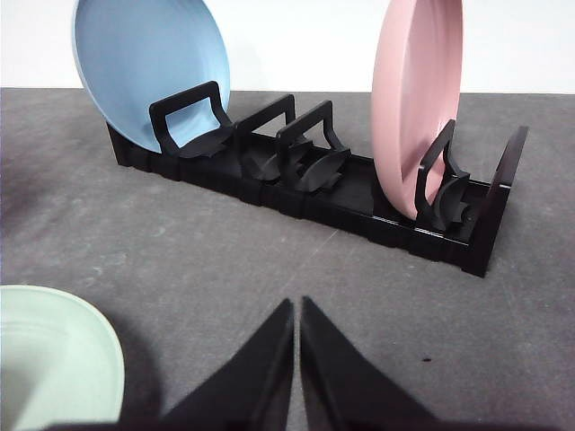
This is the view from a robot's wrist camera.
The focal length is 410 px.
> Camera distance of the black dish rack at (359, 192) in centimetres?
40.8 cm
> Which has the lower depth value, the point at (390, 252) or the point at (142, 330)?
The point at (142, 330)
> depth of the point at (56, 145)
Answer in centimetres.
51.9 cm
> Camera-to-point at (467, 381) range in centimetres?
23.4 cm
> Please report the distance between the lens and the point at (369, 218). Answer in centimetres.
34.0 cm
